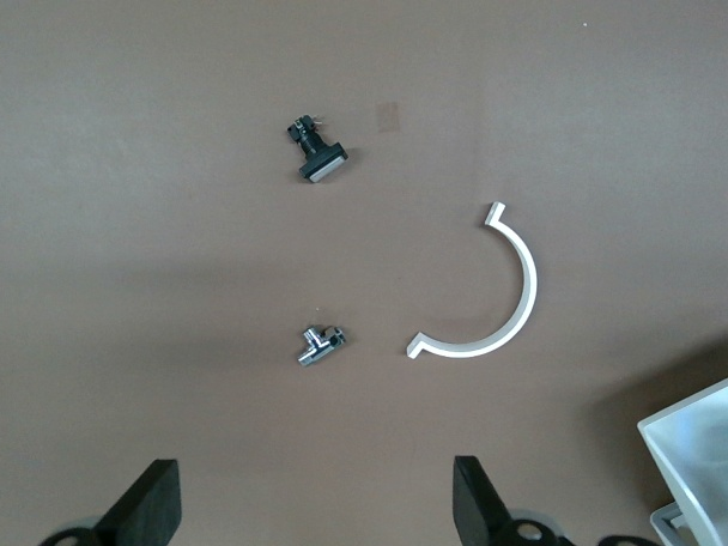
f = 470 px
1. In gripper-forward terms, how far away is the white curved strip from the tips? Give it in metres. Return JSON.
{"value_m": 0.359}
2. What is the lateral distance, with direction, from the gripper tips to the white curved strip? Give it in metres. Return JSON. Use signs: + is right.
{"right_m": 0.094}
